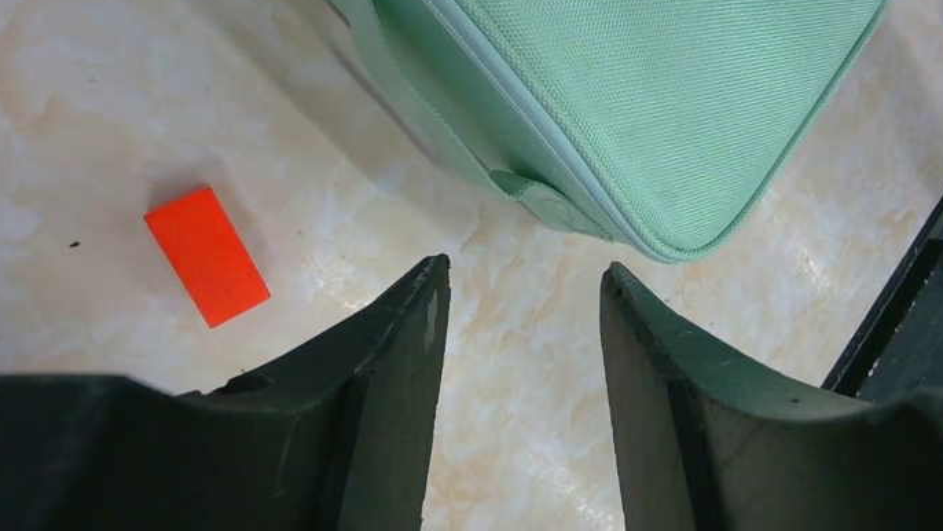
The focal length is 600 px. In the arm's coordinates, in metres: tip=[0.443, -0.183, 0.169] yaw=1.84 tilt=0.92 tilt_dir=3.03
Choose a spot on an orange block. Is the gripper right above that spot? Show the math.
Orange block: pixel (191, 229)
Where the gripper would land: (380, 229)
Error right in the image ≈ -0.078 m
Error up in the image ≈ 0.005 m
Image right, in the arm's axes = (cos(yaw), sin(yaw)) = (cos(1.84), sin(1.84)) = (-0.266, 0.964)
Image up, in the arm's axes = (-sin(yaw), cos(yaw)) = (-0.964, -0.266)
Move = error right × image right + error up × image up = -0.078 × (-0.266, 0.964) + 0.005 × (-0.964, -0.266) = (0.016, -0.077) m
New position = tip + move = (0.443, -0.183) + (0.016, -0.077) = (0.459, -0.260) m
Distance to move = √(0.016² + (-0.077)²) = 0.079 m
Lined up (within 0.02 m)? 0.079 ≥ 0.02, so no
